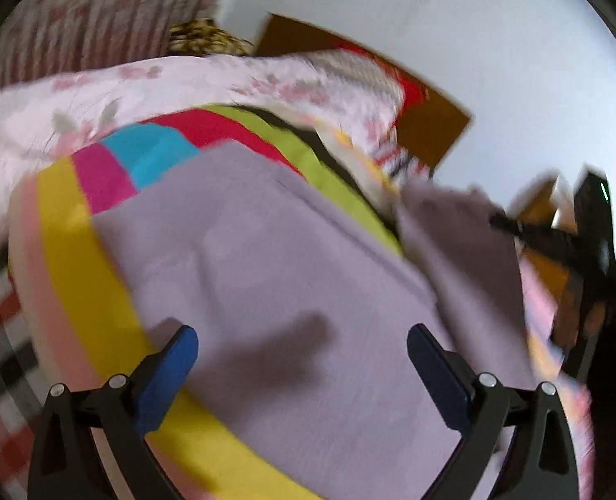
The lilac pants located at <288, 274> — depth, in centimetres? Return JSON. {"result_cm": 14.5}
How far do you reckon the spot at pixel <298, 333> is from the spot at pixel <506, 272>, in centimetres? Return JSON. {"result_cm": 22.2}
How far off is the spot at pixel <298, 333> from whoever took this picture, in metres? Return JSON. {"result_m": 0.126}
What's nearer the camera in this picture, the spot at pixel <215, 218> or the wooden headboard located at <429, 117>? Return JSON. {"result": "spot at pixel <215, 218>"}
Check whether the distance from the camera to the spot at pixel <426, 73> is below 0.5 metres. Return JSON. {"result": false}
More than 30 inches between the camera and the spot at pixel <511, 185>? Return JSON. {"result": true}
